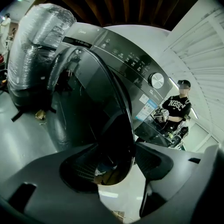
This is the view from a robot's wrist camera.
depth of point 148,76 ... 222 mm
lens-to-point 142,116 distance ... 308 mm
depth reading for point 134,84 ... 241 mm
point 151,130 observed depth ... 493 mm
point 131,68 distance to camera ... 214 mm
